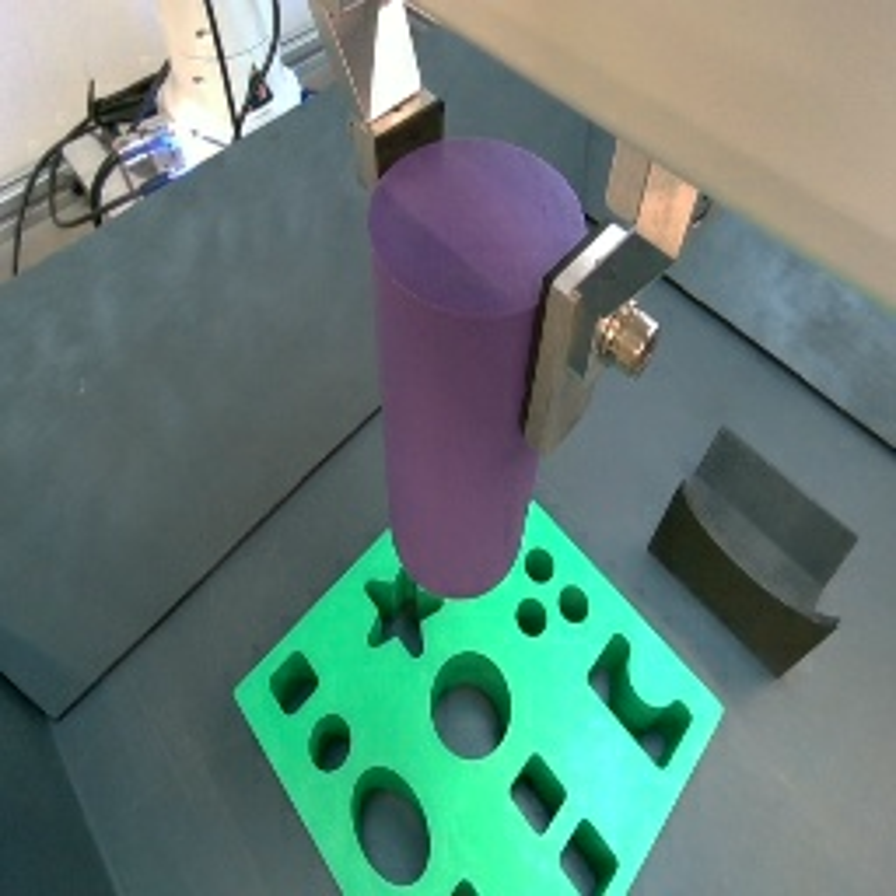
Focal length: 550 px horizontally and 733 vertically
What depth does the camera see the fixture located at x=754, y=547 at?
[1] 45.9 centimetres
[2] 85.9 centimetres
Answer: 1
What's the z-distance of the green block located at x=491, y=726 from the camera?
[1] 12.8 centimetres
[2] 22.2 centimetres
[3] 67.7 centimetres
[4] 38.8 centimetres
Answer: 4
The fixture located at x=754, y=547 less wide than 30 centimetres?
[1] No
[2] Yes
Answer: 2
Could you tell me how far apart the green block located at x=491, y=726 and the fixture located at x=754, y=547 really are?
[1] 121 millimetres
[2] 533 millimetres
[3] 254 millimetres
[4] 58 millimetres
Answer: 3
